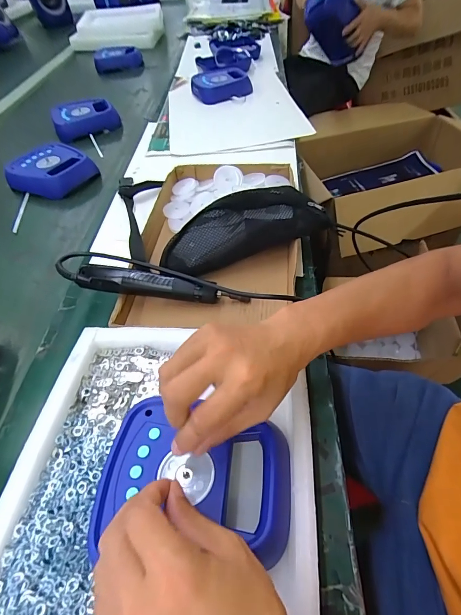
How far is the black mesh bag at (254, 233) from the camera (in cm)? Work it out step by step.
Endpoints: (159, 266), (319, 205)
True size ≈ 28.2 cm
Size in the image = √((319 - 159)² + (266 - 205)²) = 171 px
Focal length ≈ 330 px
Depth = focal length × true size / size in the image = 330 × 28.2 / 171 = 54.4 cm
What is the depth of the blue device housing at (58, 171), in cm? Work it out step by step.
Endpoints: (13, 190), (85, 154)
True size ≈ 18.5 cm
Size in the image = √((85 - 13)² + (190 - 154)²) = 80 px
Depth = focal length × true size / size in the image = 330 × 18.5 / 80 = 76.3 cm
